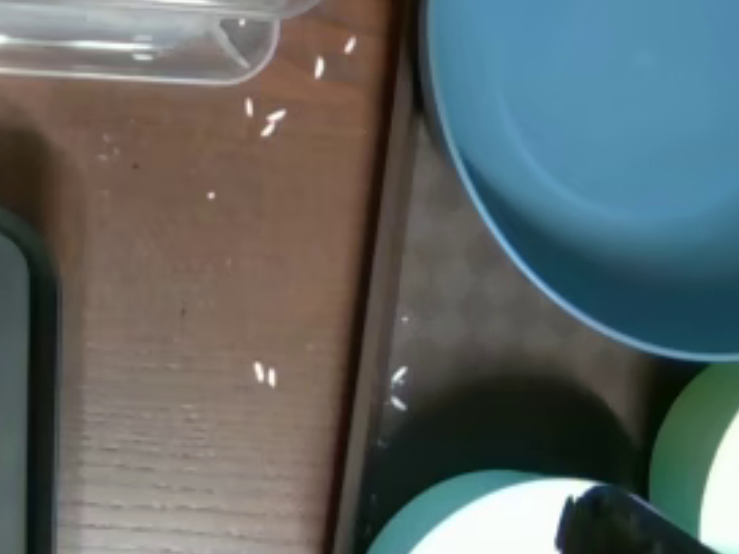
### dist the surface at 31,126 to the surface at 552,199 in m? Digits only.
0.177

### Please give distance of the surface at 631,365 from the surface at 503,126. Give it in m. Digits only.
0.101

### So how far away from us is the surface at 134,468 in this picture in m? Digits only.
0.283

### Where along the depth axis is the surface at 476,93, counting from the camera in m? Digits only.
0.299

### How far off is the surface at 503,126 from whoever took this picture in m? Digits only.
0.306

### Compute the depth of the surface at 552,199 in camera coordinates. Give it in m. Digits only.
0.314

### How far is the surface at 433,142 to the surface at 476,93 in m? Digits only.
0.022

